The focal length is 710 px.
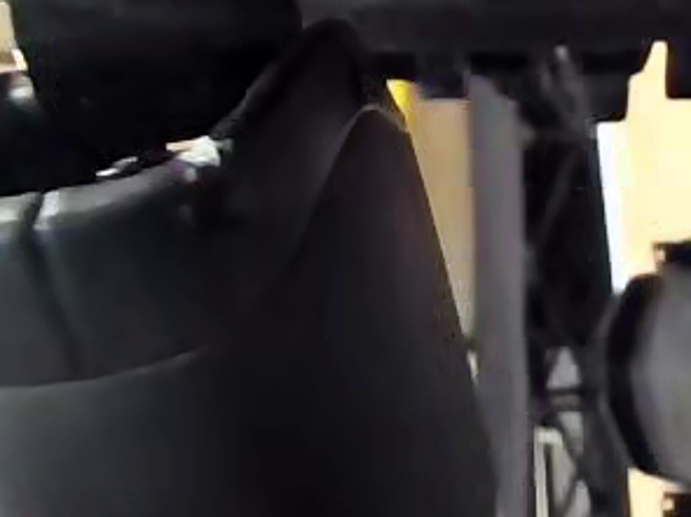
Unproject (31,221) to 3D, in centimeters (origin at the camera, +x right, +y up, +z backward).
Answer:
(-2.3, 0.3, -5.9)

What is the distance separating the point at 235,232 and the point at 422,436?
0.101ft

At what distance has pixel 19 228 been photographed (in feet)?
0.20

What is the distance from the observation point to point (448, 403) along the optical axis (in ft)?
0.26

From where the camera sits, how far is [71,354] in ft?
0.21

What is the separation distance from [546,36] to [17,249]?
54 mm

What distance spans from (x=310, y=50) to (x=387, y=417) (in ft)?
0.12

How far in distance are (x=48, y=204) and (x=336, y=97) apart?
2.6cm

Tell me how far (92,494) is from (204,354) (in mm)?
17

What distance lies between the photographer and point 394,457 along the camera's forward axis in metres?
0.07

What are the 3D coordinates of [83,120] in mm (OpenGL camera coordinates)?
(-26, 14, -76)

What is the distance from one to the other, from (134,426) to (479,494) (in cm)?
3.7

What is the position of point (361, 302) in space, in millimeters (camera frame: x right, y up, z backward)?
(2, -4, -71)

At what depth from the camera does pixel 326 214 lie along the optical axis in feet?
0.22

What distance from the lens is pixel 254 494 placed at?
6.9cm

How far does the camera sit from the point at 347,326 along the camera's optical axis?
0.227ft

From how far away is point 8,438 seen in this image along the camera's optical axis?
0.07 metres

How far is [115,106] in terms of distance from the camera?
7.5 centimetres
